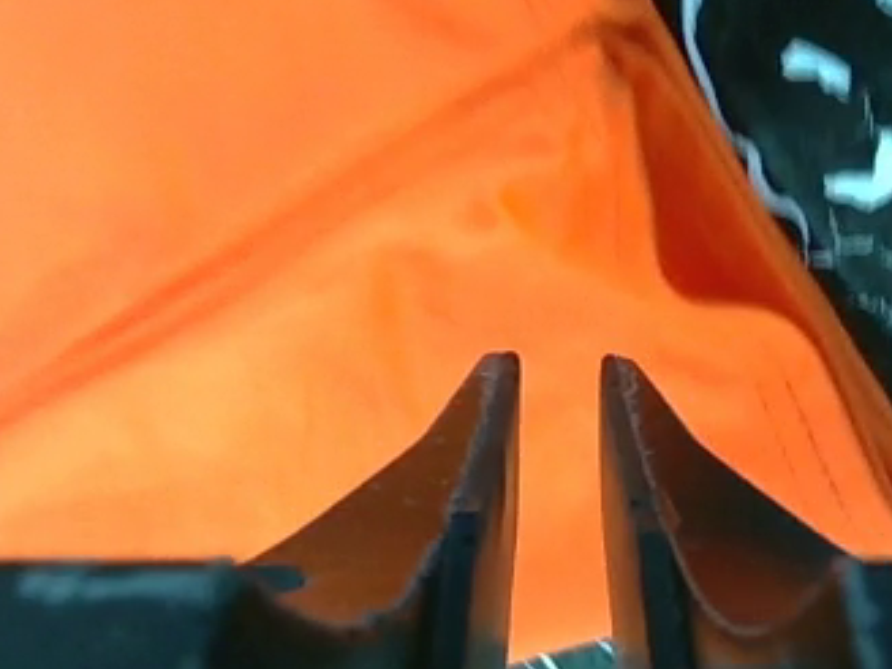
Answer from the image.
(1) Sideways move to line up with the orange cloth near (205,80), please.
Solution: 69 millimetres left or so.
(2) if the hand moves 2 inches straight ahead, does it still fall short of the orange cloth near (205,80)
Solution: Yes.
